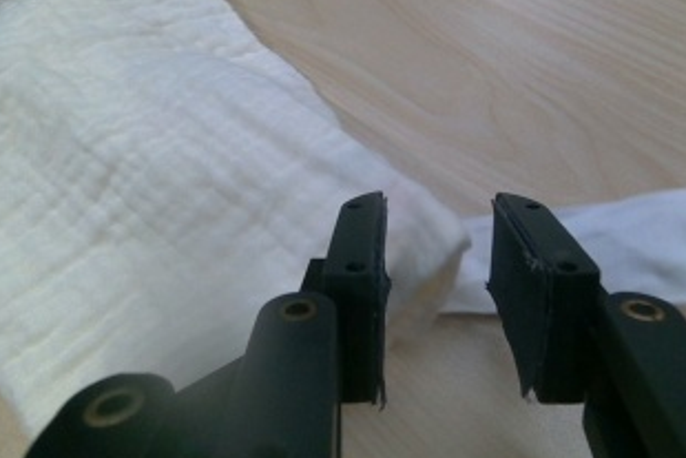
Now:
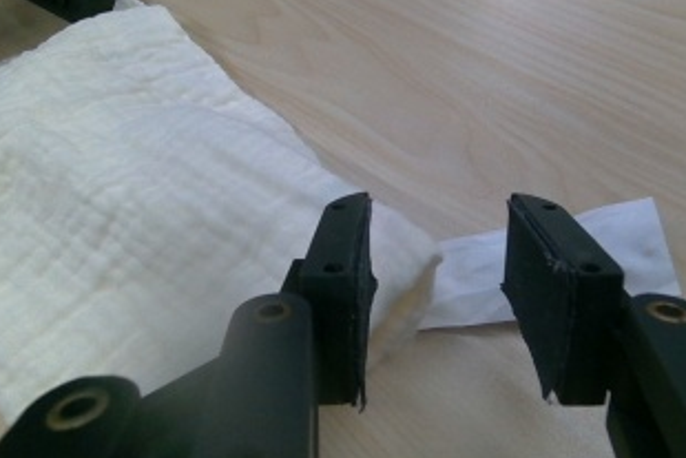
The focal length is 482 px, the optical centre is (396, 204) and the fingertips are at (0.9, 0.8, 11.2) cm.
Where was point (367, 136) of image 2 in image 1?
[385, 93]
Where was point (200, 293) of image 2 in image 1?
[204, 257]
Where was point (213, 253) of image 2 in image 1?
[221, 216]
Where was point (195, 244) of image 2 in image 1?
[202, 205]
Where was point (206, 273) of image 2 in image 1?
[213, 237]
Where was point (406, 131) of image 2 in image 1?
[425, 89]
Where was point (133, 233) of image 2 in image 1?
[136, 187]
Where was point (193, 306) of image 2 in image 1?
[196, 271]
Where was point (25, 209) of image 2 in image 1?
[22, 152]
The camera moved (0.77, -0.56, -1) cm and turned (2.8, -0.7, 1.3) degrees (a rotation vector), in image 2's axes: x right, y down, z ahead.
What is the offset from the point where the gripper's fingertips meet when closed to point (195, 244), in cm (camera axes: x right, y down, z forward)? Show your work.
Match in image 1: (202, 205)
Lens distortion: small
Without the rotation = (202, 205) rotated by (-2.8, 0.7, -1.3) degrees = (209, 233)
Disparity in x = 209 - 195 = 14 px
Pixels from centre = 209 - 396 = -187 px
Depth = (focal length * move right - pixels from centre * move ahead) / disparity = (482 * 0.77 - (-187) * (-1)) / 14 = (371.14 - 187) / 14 = 184.14 / 14 = 13.2 cm
Right of the camera = (x - centre x) * depth / focal length = (195 - 396) * 13.2 / 482 = -5.5 cm
Down from the camera = (y - centre y) * depth / focal length = (244 - 204) * 13.2 / 482 = 1.1 cm
Offset = (right, down, depth) - fingertips = (-5.5, 1.1, 13.2) - (0.9, 0.8, 11.2) = (-6.4, 0.3, 2.0) cm
Between the fingers? no
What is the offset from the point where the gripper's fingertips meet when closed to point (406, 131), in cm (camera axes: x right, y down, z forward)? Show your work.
Match in image 1: (425, 89)
Lens distortion: small
Without the rotation = (425, 89) rotated by (-2.8, 0.7, -1.3) degrees = (428, 113)
Disparity in x = 428 - 406 = 22 px
Pixels from centre = 428 - 396 = 32 px
Depth = (focal length * move right - pixels from centre * move ahead) / disparity = (482 * 0.77 - 32 * (-1)) / 22 = (371.14 - (-32)) / 22 = 403.14 / 22 = 18.3 cm
Right of the camera = (x - centre x) * depth / focal length = (406 - 396) * 18.3 / 482 = 0.4 cm
Down from the camera = (y - centre y) * depth / focal length = (131 - 204) * 18.3 / 482 = -2.8 cm
Offset = (right, down, depth) - fingertips = (0.4, -2.8, 18.3) - (0.9, 0.8, 11.2) = (-0.5, -3.6, 7.1) cm
Between the fingers? no
